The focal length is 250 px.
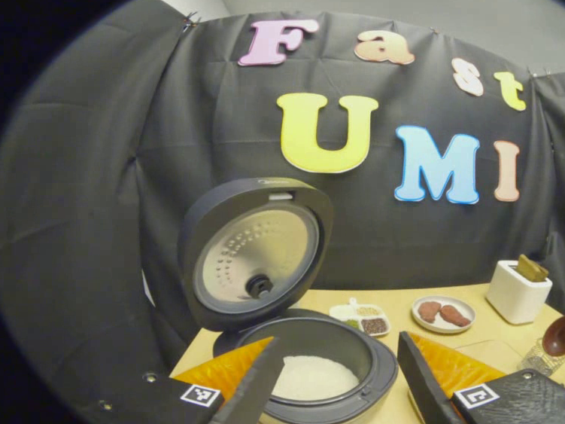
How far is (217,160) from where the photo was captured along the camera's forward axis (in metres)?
0.85

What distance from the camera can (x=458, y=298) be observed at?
0.66 m

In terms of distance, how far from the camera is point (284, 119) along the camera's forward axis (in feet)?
2.66

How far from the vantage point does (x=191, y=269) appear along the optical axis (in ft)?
0.89

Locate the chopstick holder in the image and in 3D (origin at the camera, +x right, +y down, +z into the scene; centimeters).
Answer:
[517,294], at (69.2, 27.3, 41.7)

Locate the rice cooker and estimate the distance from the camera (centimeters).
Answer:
(311, 413), 19.2 centimeters

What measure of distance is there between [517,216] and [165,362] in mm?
1783

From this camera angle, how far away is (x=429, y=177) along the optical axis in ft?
2.50

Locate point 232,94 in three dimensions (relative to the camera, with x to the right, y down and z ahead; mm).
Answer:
(-223, -514, 826)

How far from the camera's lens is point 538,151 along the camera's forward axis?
0.65 metres

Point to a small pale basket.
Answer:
(538, 361)

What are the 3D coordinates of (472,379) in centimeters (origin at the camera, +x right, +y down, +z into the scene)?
(7.4, 8.0, 5.2)

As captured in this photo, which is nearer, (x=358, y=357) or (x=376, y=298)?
(x=358, y=357)

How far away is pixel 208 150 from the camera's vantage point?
84.4 cm

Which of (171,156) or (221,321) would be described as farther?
(171,156)

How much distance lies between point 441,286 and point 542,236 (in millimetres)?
709

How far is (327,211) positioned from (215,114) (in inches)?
28.39

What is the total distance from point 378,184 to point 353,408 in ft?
2.51

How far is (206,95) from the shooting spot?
82.8 cm
